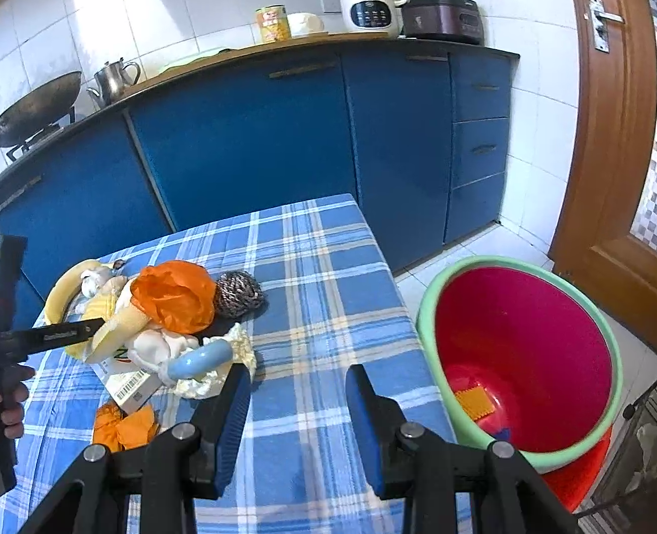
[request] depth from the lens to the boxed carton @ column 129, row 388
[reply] 8.4 inches
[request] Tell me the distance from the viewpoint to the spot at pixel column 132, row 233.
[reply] 22.1 inches
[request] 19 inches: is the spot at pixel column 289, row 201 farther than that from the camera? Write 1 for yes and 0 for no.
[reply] 1
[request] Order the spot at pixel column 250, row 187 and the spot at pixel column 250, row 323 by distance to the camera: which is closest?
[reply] the spot at pixel column 250, row 323
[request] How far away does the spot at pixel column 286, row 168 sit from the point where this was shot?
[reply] 26.5 inches
